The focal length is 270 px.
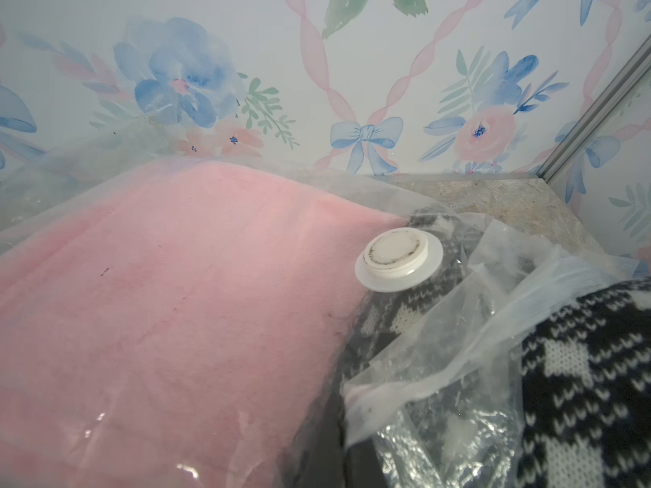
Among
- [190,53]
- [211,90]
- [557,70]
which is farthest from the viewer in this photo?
[557,70]

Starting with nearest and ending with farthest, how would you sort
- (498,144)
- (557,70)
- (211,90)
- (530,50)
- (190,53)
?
(190,53) < (211,90) < (530,50) < (557,70) < (498,144)

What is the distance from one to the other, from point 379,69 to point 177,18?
28.0cm

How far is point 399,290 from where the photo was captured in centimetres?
13.4

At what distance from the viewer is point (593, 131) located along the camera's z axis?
1.862 feet

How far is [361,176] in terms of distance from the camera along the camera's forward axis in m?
0.57

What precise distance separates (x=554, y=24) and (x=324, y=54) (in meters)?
0.38

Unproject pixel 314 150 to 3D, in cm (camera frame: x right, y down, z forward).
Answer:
(-1.9, -16.4, 51.8)

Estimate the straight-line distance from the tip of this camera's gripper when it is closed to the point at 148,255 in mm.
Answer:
146

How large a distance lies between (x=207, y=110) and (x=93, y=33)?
136 mm

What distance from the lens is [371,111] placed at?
483mm

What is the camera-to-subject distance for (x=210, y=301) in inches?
6.53

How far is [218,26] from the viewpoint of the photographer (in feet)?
1.20

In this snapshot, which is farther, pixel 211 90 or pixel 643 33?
pixel 643 33

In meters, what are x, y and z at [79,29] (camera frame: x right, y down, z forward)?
(-0.287, -0.237, 0.347)

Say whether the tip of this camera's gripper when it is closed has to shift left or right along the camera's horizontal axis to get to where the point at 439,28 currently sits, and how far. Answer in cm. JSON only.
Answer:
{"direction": "right", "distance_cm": 16.6}

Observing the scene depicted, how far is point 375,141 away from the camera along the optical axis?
527 mm

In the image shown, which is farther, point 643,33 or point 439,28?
point 643,33

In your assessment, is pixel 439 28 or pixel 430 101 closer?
pixel 439 28

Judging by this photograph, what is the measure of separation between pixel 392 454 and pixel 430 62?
1.699 feet

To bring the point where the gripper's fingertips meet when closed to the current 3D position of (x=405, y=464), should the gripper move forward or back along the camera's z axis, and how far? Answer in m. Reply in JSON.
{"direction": "back", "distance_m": 0.023}

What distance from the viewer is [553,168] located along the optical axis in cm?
64.6

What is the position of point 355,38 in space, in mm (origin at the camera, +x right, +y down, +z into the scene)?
(45, -279, 399)

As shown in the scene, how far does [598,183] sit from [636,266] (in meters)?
0.18

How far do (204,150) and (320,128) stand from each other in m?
0.20

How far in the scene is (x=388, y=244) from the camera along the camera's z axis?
0.15 m

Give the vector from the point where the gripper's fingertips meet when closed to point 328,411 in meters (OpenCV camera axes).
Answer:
(-0.006, -0.004, -0.011)
